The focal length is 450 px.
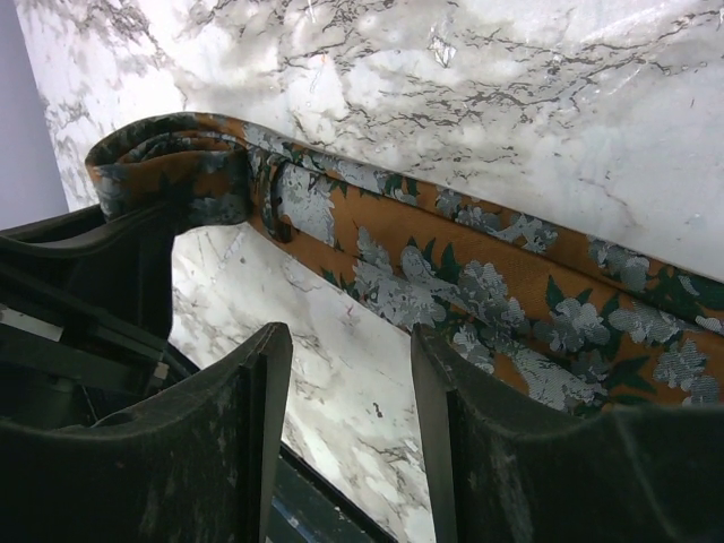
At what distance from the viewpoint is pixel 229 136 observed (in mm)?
255

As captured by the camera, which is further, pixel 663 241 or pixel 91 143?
pixel 91 143

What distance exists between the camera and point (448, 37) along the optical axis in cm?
15.8

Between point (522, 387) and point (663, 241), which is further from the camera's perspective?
point (522, 387)

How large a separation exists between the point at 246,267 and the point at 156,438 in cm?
26.1

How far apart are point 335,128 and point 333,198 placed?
1.38 inches

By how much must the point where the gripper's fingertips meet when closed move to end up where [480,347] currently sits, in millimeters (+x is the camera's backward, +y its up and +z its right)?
(-29, -10, 52)

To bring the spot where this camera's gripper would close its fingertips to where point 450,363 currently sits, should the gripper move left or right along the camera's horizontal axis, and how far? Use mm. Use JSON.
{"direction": "right", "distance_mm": 25}

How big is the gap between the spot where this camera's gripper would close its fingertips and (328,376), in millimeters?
136

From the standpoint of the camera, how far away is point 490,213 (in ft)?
0.531

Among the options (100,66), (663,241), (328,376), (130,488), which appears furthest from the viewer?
(100,66)

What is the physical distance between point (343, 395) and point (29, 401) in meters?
0.160

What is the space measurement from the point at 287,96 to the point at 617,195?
0.535 ft

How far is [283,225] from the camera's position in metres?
0.239

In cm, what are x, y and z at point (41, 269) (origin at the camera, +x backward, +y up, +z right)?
(-15.8, 0.2, -11.7)

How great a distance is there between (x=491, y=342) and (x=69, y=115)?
1.768 feet

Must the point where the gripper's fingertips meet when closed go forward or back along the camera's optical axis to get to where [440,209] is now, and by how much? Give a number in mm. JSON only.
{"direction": "forward", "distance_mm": 25}

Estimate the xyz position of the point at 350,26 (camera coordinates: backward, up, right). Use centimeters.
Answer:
(-18.6, 10.5, -0.7)

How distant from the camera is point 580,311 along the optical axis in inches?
5.54

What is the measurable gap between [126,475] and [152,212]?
19.4 centimetres

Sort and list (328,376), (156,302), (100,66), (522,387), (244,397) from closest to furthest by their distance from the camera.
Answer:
(244,397)
(522,387)
(156,302)
(328,376)
(100,66)

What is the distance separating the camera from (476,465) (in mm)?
61

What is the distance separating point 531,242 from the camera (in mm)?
152

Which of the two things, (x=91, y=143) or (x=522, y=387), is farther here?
(x=91, y=143)

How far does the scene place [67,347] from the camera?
0.157 metres

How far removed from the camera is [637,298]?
13.3 centimetres

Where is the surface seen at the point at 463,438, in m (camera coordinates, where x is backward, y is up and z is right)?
(-0.069, -0.026, 0.015)
